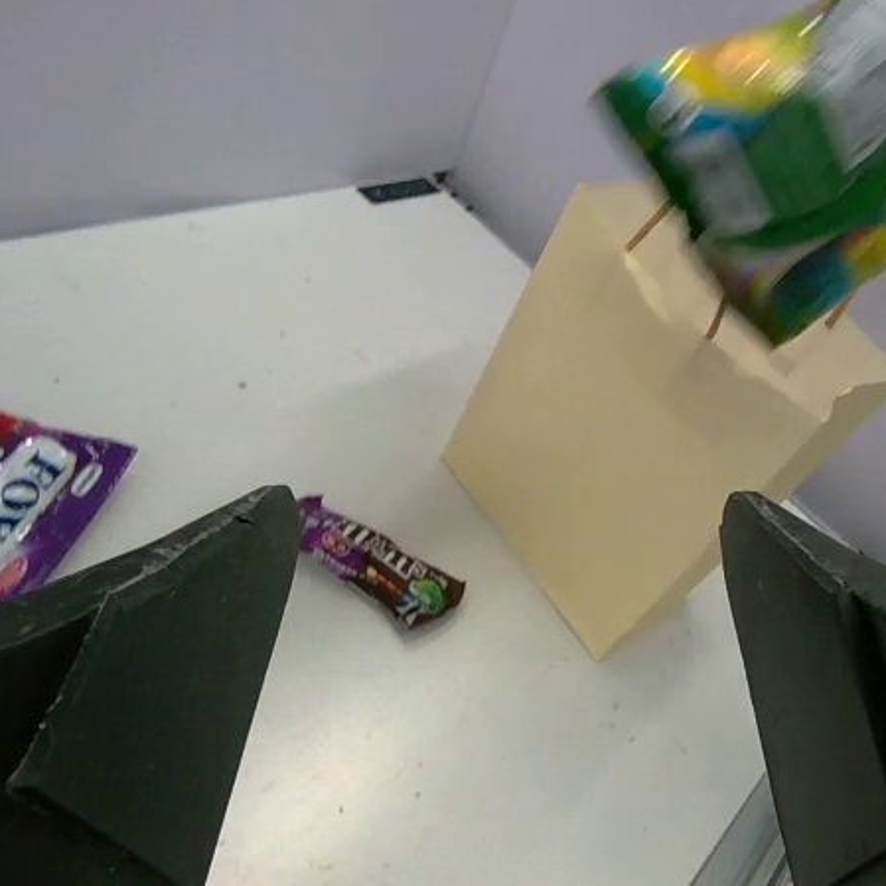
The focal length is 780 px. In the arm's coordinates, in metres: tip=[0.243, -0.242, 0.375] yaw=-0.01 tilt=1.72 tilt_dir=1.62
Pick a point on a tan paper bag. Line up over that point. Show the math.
Tan paper bag: pixel (612, 427)
Where the gripper would land: below the image
Offset right in the image ~ 0.131 m
Offset up in the image ~ 0.265 m
Image right, in the arm's axes = (cos(yaw), sin(yaw)) = (cos(-0.01), sin(-0.01)) = (1.000, -0.010)
Image up, in the arm's axes = (-sin(yaw), cos(yaw)) = (0.010, 1.000)
Move = offset right * image right + offset up * image up = 0.131 * (1.000, -0.010) + 0.265 * (0.010, 1.000) = (0.134, 0.264) m
New position = tip + move = (0.243, -0.242) + (0.134, 0.264) = (0.377, 0.022) m
Length of the move = sqrt(0.134**2 + 0.264**2) = 0.296 m
Lined up to begin with (within 0.02 m)? 0.296 >= 0.02, so no
